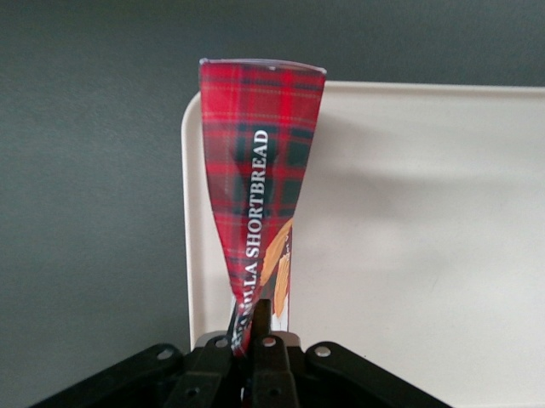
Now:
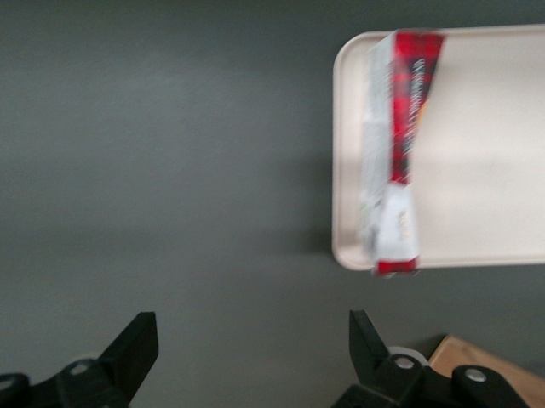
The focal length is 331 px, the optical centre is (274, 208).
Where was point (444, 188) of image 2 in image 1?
[365, 312]
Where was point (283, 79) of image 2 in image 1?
[102, 142]
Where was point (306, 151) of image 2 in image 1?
[147, 255]
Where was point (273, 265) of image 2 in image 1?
out of view
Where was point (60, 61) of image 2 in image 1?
out of view
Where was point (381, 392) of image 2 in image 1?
on the gripper
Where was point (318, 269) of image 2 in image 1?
out of view
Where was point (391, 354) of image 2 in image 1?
on the gripper
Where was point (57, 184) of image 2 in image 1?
out of view
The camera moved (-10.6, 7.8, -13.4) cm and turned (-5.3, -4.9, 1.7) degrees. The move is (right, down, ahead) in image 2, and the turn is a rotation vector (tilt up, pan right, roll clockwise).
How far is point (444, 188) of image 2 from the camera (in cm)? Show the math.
Same point in image 1: (365, 312)
Lens distortion: small
Without the rotation = (365, 312) rotated by (5.3, 4.9, -1.7) degrees = (396, 278)
Shift in y = 278 - 188 = 90 px
Pixels from centre = 278 - 208 = 70 px
Depth = (focal length * move down - pixels from centre * move ahead) / shift = (331 * 7.8 - 70 * (-13.4)) / 90 = (2581.8 - (-938)) / 90 = 3519.8 / 90 = 39.1 cm
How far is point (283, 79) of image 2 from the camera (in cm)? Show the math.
Same point in image 1: (102, 142)
Lens distortion: small
Without the rotation = (102, 142) rotated by (5.3, 4.9, -1.7) degrees = (131, 117)
Shift in x = 131 - 283 = -152 px
Pixels from centre = 131 - 274 = -143 px
Depth = (focal length * move right - pixels from centre * move ahead) / shift = (331 * (-10.6) - (-143) * (-13.4)) / (-152) = (-3508.6 - 1916.2) / (-152) = -5424.8 / (-152) = 35.7 cm
